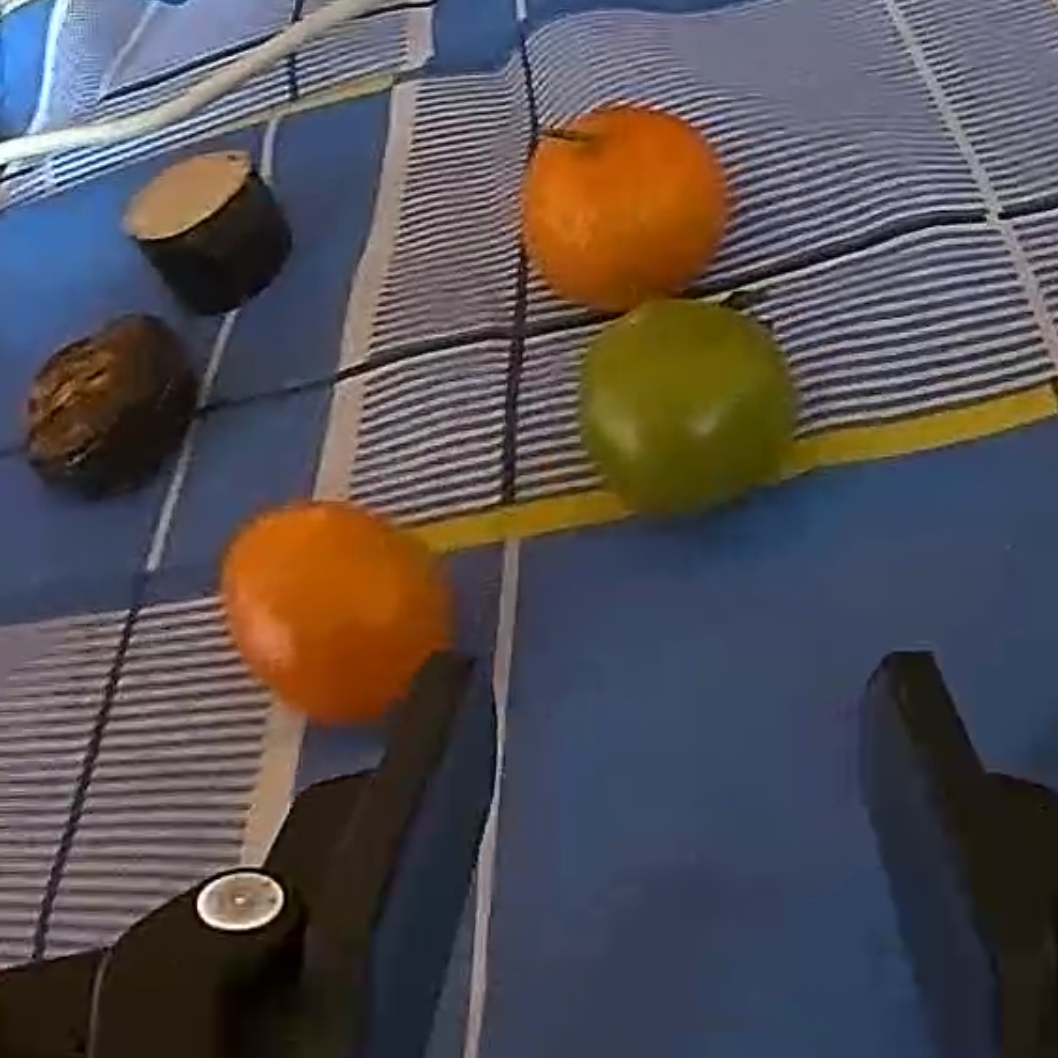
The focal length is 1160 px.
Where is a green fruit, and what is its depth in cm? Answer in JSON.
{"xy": [684, 395], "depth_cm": 17.1}
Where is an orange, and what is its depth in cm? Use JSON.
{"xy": [329, 591], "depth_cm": 16.1}
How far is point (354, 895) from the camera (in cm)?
8.0
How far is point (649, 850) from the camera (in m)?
0.145
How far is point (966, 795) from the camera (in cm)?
9.3
